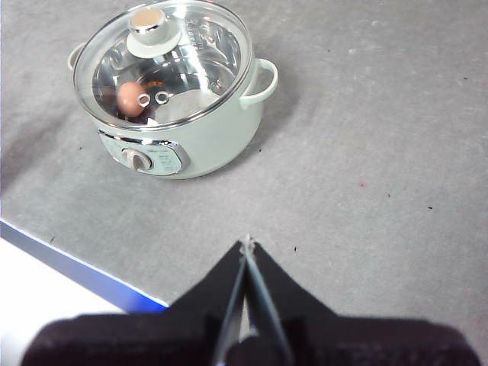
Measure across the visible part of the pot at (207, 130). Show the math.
Real size ≈ 24.0 cm
Opposite edges: (101, 140), (249, 33)
Size in the image = √((249 - 101)² + (140 - 33)²) = 183 px
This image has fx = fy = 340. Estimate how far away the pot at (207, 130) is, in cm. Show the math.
Depth = focal length · real size / size in the image = 340 · 24.0 / 183 = 44.6 cm
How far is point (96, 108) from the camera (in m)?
0.435
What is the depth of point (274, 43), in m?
0.632
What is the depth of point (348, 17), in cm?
64.0
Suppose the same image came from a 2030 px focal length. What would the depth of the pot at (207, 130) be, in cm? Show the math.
Depth = focal length · real size / size in the image = 2030 · 24.0 / 183 = 266.2 cm
